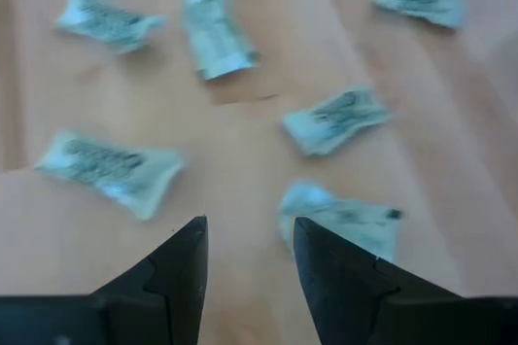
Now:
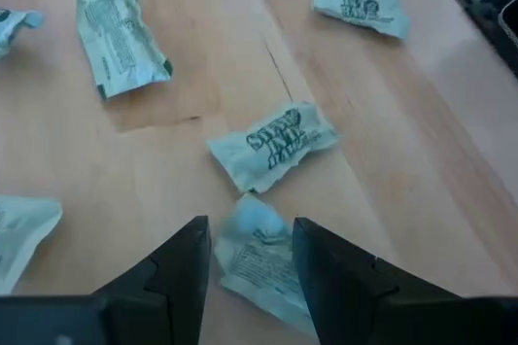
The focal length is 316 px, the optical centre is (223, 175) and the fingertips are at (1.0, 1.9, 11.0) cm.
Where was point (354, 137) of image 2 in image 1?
[401, 115]
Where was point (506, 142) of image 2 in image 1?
out of view
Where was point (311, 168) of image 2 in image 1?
[362, 139]
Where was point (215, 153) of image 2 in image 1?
[286, 125]
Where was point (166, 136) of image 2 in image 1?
[250, 110]
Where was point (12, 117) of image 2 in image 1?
[142, 92]
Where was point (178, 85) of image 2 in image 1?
[258, 70]
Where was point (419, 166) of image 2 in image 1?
[457, 141]
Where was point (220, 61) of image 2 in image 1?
[292, 51]
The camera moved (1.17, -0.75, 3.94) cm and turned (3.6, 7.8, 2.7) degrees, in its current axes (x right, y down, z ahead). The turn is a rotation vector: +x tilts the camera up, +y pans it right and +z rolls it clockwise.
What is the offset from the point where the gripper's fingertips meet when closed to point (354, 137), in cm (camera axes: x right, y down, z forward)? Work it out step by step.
Same point in image 1: (401, 115)
Lens distortion: small, but the parallax is too slight for a reliable depth
Depth ≈ 14.0 cm
Right of the camera = (x - centre x) * depth / focal length = (354 - 223) * 14.0 / 316 = 5.8 cm
Down from the camera = (y - centre y) * depth / focal length = (137 - 175) * 14.0 / 316 = -1.7 cm
Offset = (right, down, depth) - fingertips = (5.8, -1.7, 14.0) - (1.0, 1.9, 11.0) = (4.8, -3.6, 3.0) cm
Between the fingers? no
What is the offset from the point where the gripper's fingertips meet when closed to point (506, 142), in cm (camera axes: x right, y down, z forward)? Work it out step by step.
Same point in image 1: out of view, so can't triangulate
Depth ≈ 16.1 cm
Right of the camera ≈ 14.7 cm
Down from the camera ≈ -1.7 cm
Offset = (right, down, depth) - fingertips = (14.7, -1.7, 16.1) - (1.0, 1.9, 11.0) = (13.7, -3.6, 5.1) cm
Between the fingers? no
